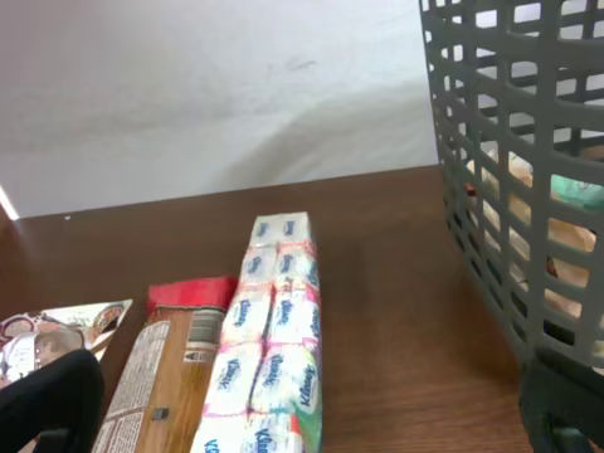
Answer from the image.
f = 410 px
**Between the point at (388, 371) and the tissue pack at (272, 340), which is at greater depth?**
the point at (388, 371)

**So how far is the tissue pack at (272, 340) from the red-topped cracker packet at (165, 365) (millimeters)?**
94 millimeters

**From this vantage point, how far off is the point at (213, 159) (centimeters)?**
64.0 centimeters

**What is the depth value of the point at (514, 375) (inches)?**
11.1 inches

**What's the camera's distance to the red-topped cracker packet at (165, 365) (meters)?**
0.303 meters

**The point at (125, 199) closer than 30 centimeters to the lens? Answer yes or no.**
no

